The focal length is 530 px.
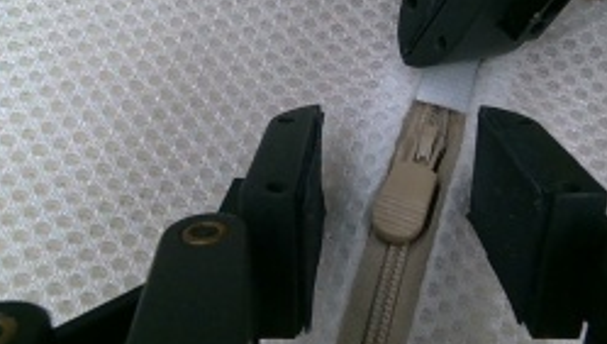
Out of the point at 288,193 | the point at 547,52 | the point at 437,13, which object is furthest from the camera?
the point at 547,52

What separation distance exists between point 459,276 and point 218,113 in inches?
2.49

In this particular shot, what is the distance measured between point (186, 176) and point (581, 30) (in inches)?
3.90

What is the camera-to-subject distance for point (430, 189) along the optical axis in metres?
0.112

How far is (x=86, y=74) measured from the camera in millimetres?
124

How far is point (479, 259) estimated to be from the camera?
10.9 centimetres

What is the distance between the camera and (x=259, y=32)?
12.6cm

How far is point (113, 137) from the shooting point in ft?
0.395

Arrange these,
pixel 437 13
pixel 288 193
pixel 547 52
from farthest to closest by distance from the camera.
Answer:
1. pixel 547 52
2. pixel 437 13
3. pixel 288 193

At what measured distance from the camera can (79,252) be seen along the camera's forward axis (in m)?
0.114

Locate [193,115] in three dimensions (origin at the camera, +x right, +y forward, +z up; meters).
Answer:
(-0.024, 0.121, 0.013)

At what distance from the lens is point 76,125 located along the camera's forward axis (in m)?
0.122

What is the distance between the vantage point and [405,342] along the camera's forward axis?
105mm

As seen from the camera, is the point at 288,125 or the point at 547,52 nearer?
the point at 288,125

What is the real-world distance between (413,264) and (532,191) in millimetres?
47

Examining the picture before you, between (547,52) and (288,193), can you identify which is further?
(547,52)

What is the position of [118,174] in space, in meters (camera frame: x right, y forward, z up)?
(-0.039, 0.118, 0.000)

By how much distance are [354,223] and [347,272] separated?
10 mm

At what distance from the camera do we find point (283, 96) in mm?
121

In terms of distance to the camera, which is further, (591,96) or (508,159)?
(591,96)

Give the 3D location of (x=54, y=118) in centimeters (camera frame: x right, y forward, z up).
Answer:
(-5.4, 12.2, 1.2)

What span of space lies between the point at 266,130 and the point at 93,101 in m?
0.055

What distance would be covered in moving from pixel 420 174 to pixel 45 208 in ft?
0.260
